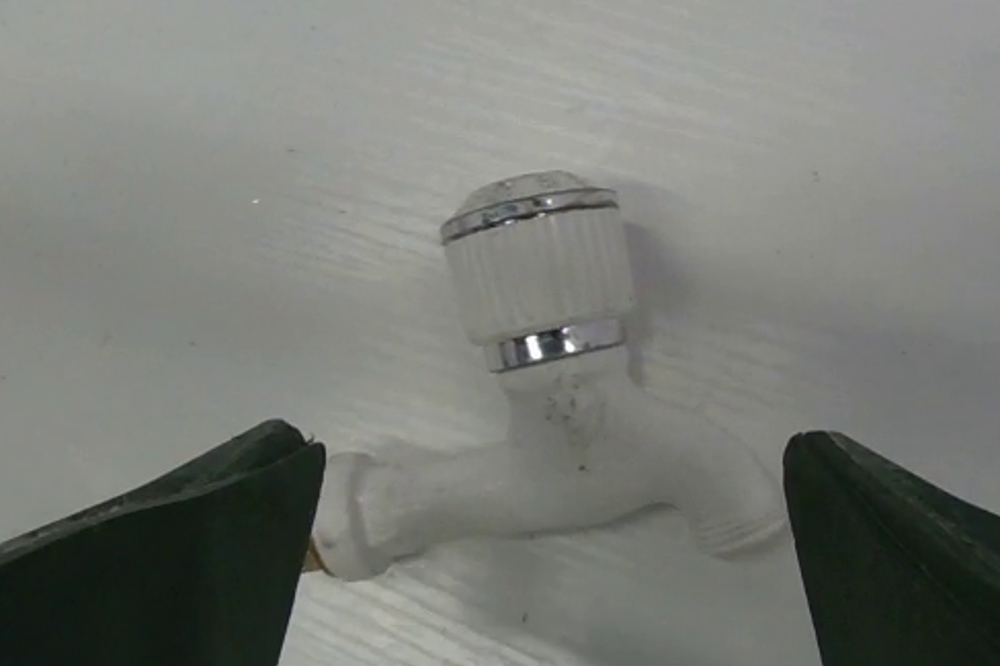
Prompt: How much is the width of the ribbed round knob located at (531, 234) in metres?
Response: 0.037

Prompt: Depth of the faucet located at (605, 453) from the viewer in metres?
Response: 0.183

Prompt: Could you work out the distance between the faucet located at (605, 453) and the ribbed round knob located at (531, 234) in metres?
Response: 0.047

